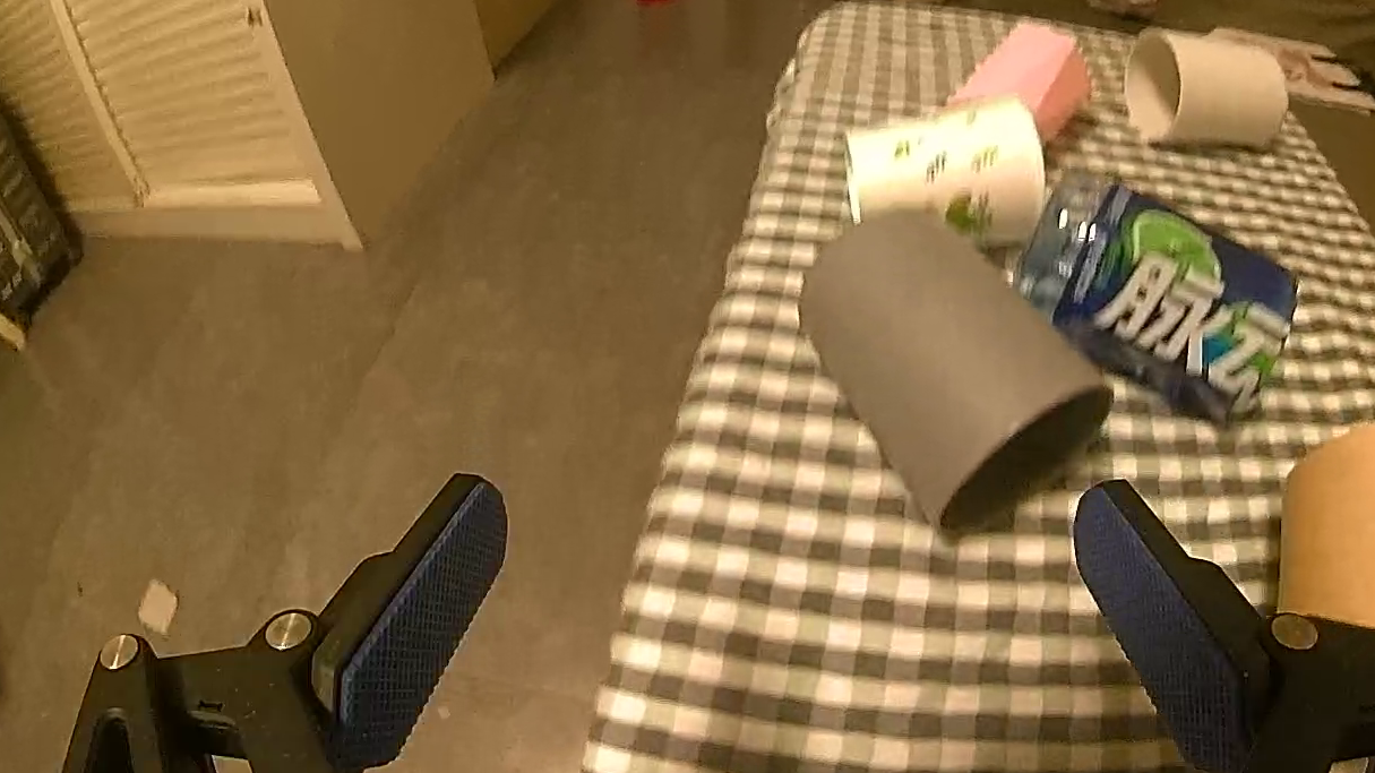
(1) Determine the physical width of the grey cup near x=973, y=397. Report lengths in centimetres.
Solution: 6.4cm.
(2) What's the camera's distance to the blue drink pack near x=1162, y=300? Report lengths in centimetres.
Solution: 23.0cm.
